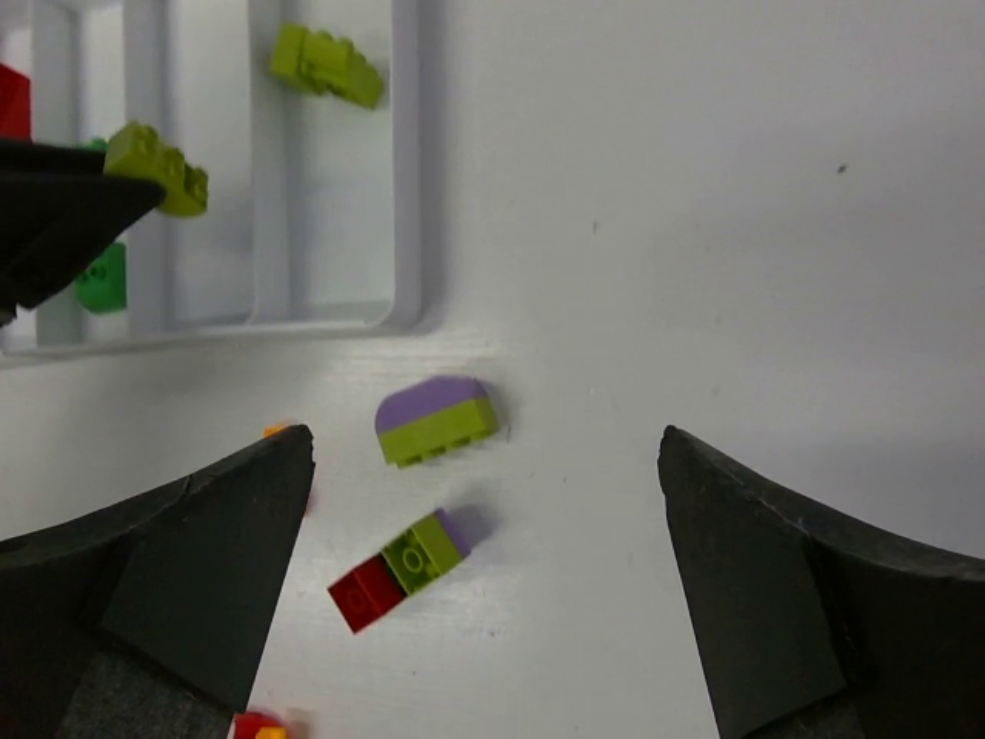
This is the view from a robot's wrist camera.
How far ahead of the fingertips is the green brick @ x=422, y=553, measured along the gripper's pointing direction?
a. 51 millimeters b. 86 millimeters

a

By how much, and which way, is the small red plastic brick @ x=367, y=591 off to the side of the gripper?
a. 73 millimeters to the left b. 73 millimeters to the right

a

In this picture, the lime brick @ x=139, y=154 is left of the gripper or right?
a. left b. right

a

So is the green brick @ x=422, y=553 left of the fingers, or right of them?
a. left b. right

a

